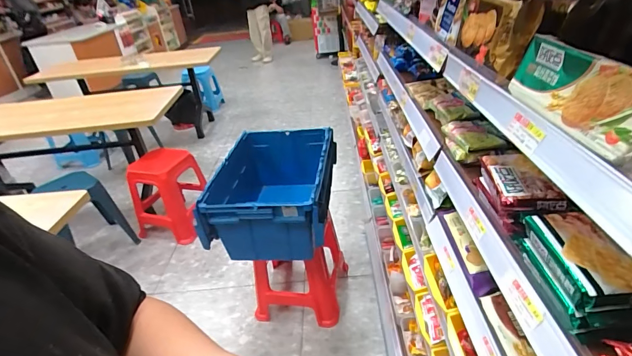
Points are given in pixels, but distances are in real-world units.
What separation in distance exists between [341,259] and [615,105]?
65.31 inches

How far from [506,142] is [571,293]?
379mm

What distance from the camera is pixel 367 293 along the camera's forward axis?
5.966ft

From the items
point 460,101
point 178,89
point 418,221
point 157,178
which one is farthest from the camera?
point 178,89

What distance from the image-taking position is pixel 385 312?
5.119 feet

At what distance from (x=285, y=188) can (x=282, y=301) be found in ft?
1.816

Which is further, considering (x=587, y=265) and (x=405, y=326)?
(x=405, y=326)

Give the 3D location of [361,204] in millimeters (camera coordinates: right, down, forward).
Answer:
(315, 179, 2455)

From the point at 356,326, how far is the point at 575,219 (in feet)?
4.614

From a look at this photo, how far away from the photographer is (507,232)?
0.507 m

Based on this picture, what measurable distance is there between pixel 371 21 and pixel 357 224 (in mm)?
1201

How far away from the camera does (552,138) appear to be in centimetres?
37.2

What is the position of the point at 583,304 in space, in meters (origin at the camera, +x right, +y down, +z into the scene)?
(0.265, 0.126, 0.346)

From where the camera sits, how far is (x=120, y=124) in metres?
2.497

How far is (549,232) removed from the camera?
41.0 cm

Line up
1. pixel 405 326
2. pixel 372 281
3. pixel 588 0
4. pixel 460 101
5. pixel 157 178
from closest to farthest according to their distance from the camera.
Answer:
pixel 588 0 < pixel 460 101 < pixel 405 326 < pixel 372 281 < pixel 157 178

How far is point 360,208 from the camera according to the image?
7.867 feet

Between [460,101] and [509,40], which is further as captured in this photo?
[460,101]

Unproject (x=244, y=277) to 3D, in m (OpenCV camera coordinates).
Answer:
(-0.392, 0.548, 2.017)

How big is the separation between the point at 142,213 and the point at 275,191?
1.044 m

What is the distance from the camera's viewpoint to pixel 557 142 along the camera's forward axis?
14.41 inches

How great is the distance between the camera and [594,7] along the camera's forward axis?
44.8 cm

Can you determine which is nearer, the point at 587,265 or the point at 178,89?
the point at 587,265
